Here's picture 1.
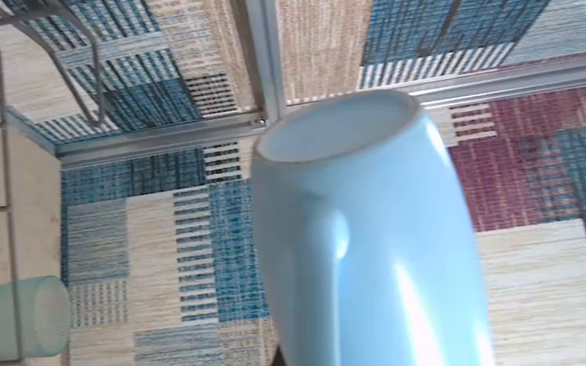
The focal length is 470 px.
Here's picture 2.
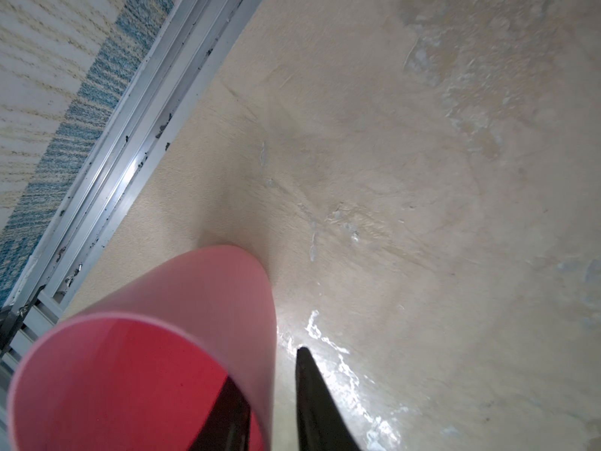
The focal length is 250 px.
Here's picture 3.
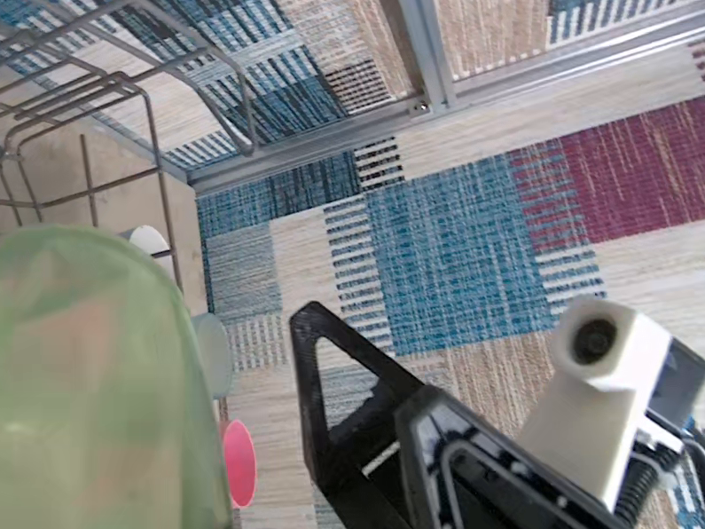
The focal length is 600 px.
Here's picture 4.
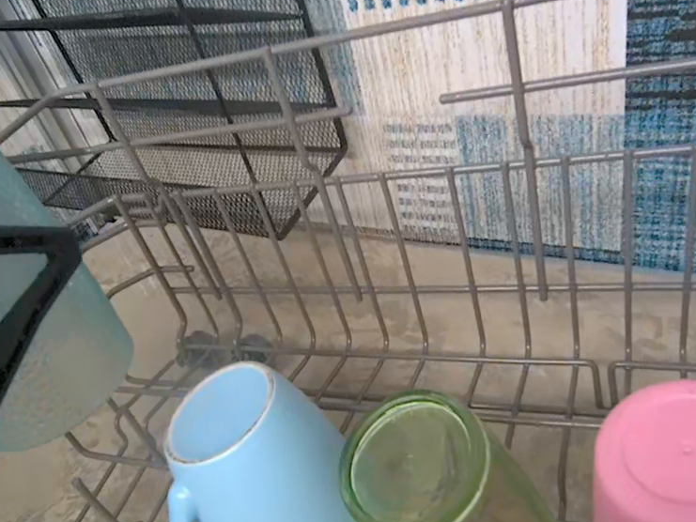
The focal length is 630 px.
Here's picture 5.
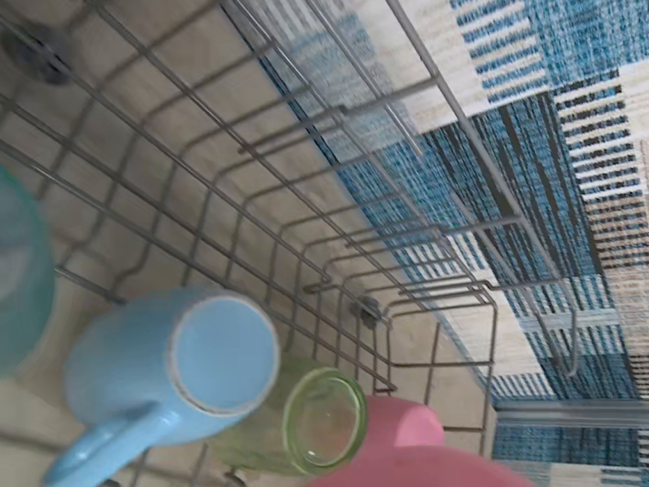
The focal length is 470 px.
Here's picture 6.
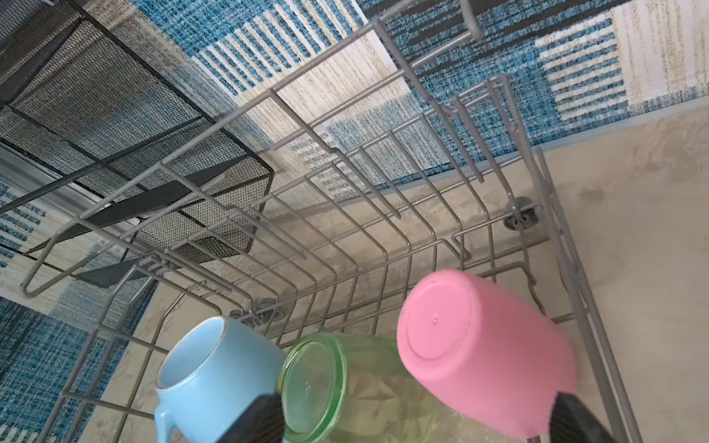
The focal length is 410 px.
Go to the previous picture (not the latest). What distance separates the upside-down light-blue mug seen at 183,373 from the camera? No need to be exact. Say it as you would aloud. Twenty-three centimetres
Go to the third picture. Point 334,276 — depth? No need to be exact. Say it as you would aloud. Eighty-five centimetres
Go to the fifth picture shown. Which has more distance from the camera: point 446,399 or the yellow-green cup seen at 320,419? Point 446,399
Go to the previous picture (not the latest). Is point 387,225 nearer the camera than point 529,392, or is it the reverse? Point 387,225
